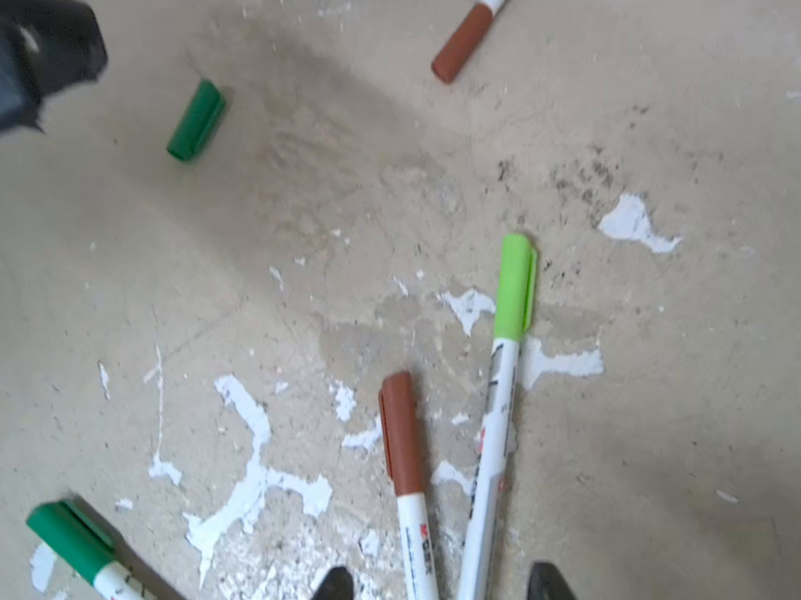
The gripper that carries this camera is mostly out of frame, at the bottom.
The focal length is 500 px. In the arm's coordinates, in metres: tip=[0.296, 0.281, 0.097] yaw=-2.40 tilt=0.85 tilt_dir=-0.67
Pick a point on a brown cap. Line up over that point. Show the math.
Brown cap: pixel (402, 433)
Going straight down, the gripper lands at: (472, 561)
Offset right in the image: about -0.024 m
Offset up in the image: about 0.040 m
Image right, in the arm's axes = (cos(yaw), sin(yaw)) = (cos(-2.40), sin(-2.40)) = (-0.737, -0.675)
Image up, in the arm's axes = (-sin(yaw), cos(yaw)) = (0.675, -0.737)
Move = offset right * image right + offset up * image up = -0.024 * (-0.737, -0.675) + 0.040 * (0.675, -0.737) = (0.045, -0.013) m
Goal = tip + move = (0.296, 0.281) + (0.045, -0.013) = (0.341, 0.268) m
Length of the move = sqrt(0.045^2 + (-0.013)^2) = 0.047 m
Lined up before the move (within 0.02 m)? 0.047 >= 0.02, so no
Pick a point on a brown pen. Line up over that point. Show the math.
Brown pen: pixel (423, 562)
Going straight down, the gripper lands at: (472, 561)
Offset right in the image: about -0.017 m
Offset up in the image: about -0.001 m
Image right, in the arm's axes = (cos(yaw), sin(yaw)) = (cos(-2.40), sin(-2.40)) = (-0.737, -0.675)
Image up, in the arm's axes = (-sin(yaw), cos(yaw)) = (0.675, -0.737)
Move = offset right * image right + offset up * image up = -0.017 * (-0.737, -0.675) + (-0.001) * (0.675, -0.737) = (0.012, 0.012) m
Goal = tip + move = (0.296, 0.281) + (0.012, 0.012) = (0.308, 0.293) m
Length of the move = sqrt(0.012^2 + 0.012^2) = 0.017 m
Lined up before the move (within 0.02 m)? 0.017 < 0.02, so yes
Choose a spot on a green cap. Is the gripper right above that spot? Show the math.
Green cap: pixel (71, 534)
Going straight down, the gripper lands at: (472, 561)
Offset right in the image: about -0.157 m
Offset up in the image: about 0.008 m
Image right, in the arm's axes = (cos(yaw), sin(yaw)) = (cos(-2.40), sin(-2.40)) = (-0.737, -0.675)
Image up, in the arm's axes = (-sin(yaw), cos(yaw)) = (0.675, -0.737)
Move = offset right * image right + offset up * image up = -0.157 * (-0.737, -0.675) + 0.008 * (0.675, -0.737) = (0.121, 0.100) m
Goal = tip + move = (0.296, 0.281) + (0.121, 0.100) = (0.417, 0.381) m
Length of the move = sqrt(0.121^2 + 0.100^2) = 0.157 m
Lined up (within 0.02 m)? 0.157 >= 0.02, so no
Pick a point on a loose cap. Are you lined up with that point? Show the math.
Loose cap: pixel (196, 120)
Going straight down, the gripper lands at: (472, 561)
Offset right in the image: about -0.136 m
Offset up in the image: about 0.189 m
Image right, in the arm's axes = (cos(yaw), sin(yaw)) = (cos(-2.40), sin(-2.40)) = (-0.737, -0.675)
Image up, in the arm's axes = (-sin(yaw), cos(yaw)) = (0.675, -0.737)
Move = offset right * image right + offset up * image up = -0.136 * (-0.737, -0.675) + 0.189 * (0.675, -0.737) = (0.228, -0.047) m
Goal = tip + move = (0.296, 0.281) + (0.228, -0.047) = (0.524, 0.234) m
Length of the move = sqrt(0.228^2 + (-0.047)^2) = 0.233 m
Lined up (within 0.02 m)? 0.233 >= 0.02, so no
